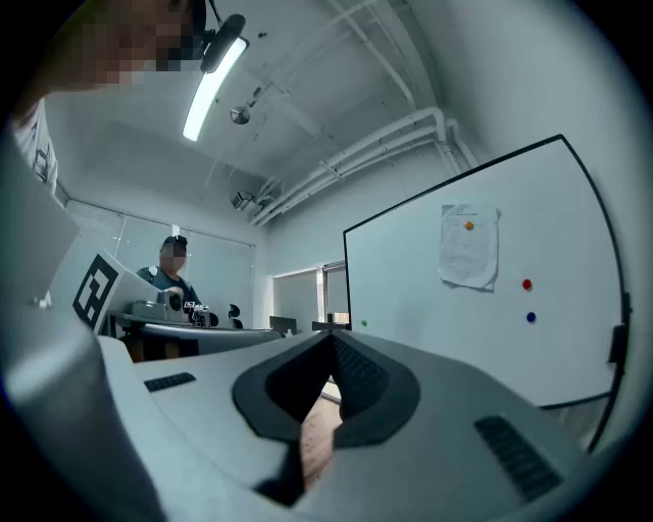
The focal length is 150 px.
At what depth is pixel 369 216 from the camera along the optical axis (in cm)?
176.0

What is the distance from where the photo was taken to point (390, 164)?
1654 millimetres

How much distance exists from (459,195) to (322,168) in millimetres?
1648

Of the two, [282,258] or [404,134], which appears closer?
[404,134]

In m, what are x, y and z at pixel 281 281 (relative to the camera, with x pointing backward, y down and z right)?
(-2.860, 0.463, -0.936)

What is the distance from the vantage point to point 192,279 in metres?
2.04

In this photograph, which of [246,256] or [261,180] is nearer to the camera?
[246,256]

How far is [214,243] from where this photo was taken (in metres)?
2.43

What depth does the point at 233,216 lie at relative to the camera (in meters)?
2.76

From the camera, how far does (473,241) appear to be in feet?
1.38

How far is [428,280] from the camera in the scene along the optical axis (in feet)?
1.78

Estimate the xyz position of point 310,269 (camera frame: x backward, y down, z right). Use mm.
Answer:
(-2313, 180, -292)

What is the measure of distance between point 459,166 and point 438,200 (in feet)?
3.78

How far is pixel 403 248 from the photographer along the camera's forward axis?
64.7 cm

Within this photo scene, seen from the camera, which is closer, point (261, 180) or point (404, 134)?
point (404, 134)

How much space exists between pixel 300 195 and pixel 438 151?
188.3cm

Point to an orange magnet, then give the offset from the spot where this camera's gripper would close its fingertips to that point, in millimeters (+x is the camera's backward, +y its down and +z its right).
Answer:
[468, 226], offset (-330, -164, 503)

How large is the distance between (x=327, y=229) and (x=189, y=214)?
98.42 inches
